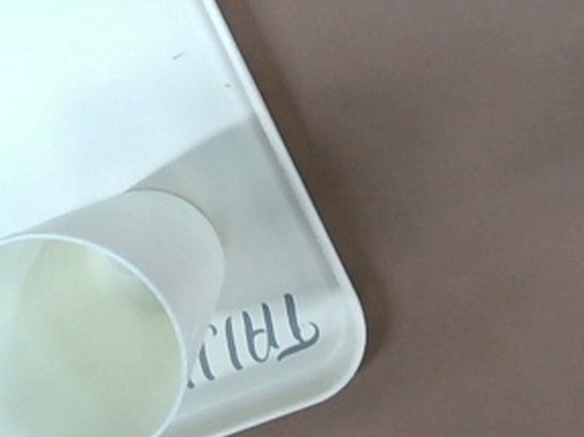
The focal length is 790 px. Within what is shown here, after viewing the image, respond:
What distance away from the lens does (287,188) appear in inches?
11.87

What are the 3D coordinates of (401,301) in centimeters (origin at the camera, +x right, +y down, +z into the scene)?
(4.4, 3.3, 30.9)

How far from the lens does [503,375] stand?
310mm

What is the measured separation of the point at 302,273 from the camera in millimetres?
311

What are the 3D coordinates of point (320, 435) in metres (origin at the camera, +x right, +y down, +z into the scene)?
(0.013, 0.091, 0.334)

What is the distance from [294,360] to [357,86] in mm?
114

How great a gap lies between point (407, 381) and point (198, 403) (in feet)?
0.288

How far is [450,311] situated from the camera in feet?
1.006

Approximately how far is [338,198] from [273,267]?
0.038 m

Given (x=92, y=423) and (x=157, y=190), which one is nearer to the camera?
(x=92, y=423)

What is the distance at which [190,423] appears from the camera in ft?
1.114

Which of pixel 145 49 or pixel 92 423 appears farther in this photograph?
pixel 145 49

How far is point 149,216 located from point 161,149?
1.45 inches

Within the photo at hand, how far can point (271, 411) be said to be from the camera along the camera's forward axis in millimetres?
322

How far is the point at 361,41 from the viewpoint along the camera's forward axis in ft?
0.925

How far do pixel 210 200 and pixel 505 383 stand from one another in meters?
0.137

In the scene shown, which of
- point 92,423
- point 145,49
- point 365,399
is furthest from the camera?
point 365,399

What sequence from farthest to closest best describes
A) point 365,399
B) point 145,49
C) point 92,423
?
point 365,399, point 145,49, point 92,423

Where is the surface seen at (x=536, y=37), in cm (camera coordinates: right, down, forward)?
(8.7, -6.4, 26.9)

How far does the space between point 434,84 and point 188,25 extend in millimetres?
92

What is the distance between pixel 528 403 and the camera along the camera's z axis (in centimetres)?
31.2

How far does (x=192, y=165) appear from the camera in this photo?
0.306 m
